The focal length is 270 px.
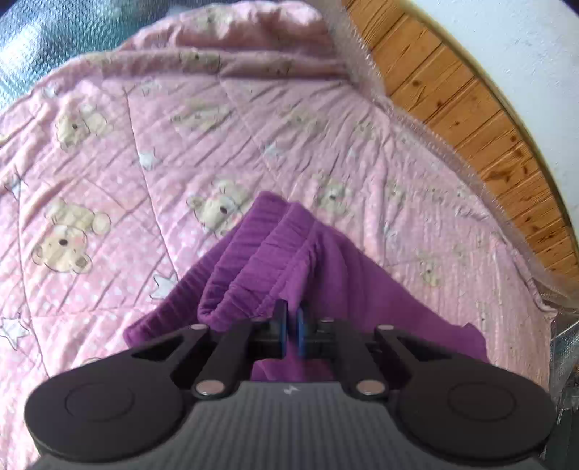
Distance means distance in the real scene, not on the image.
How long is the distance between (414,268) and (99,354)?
35.1cm

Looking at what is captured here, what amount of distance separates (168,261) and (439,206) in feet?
1.464

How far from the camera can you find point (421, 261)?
346mm

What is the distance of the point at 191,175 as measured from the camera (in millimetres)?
227

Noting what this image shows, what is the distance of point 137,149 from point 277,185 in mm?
143

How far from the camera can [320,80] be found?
414mm

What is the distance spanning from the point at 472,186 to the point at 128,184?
65.7 centimetres

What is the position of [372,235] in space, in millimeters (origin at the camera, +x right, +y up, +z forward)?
(94, 17, 308)

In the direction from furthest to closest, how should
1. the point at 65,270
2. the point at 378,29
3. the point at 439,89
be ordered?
the point at 439,89
the point at 378,29
the point at 65,270

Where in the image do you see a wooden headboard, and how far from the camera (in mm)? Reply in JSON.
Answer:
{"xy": [470, 109], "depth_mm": 414}

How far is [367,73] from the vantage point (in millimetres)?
421

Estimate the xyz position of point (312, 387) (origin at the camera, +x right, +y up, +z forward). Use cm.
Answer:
(0.5, -3.4, 6.0)

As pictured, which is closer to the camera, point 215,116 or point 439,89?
point 215,116

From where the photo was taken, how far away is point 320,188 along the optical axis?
0.985 feet

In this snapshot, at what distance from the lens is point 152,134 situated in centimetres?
22.3

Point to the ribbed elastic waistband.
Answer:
(253, 264)

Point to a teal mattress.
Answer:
[43,47]

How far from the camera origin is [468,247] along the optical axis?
1.459 ft

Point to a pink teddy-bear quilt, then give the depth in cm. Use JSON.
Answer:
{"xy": [145, 152], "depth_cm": 21.3}

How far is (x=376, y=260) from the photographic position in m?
0.296

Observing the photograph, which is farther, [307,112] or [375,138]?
[375,138]
